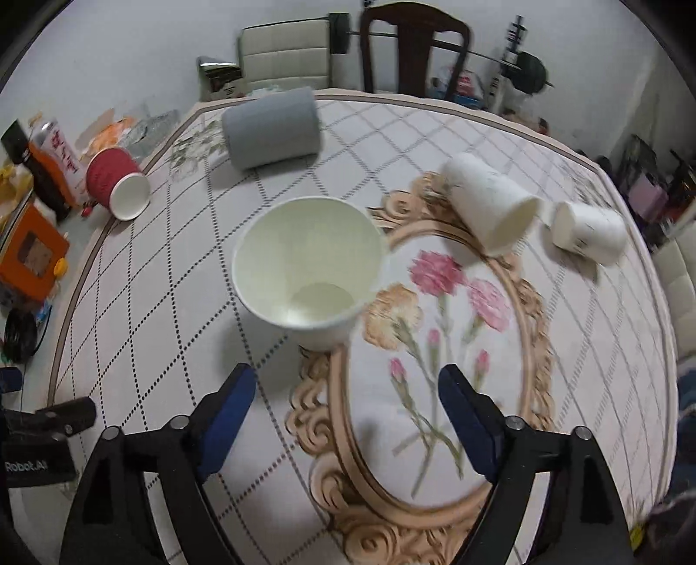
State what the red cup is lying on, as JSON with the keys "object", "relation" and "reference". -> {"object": "red cup", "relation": "on", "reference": "table"}
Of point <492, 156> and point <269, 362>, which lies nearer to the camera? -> point <269, 362>
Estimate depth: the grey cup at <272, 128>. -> 22.8cm
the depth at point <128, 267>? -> 22.5cm
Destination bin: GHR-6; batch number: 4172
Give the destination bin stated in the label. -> The destination bin is GHR-6.
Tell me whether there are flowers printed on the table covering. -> Yes, there are.
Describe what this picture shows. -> Several cups lie or stand on a table with a flower-patterned covering, with black gripper fingers in the foreground and chairs and a barbell in the background.
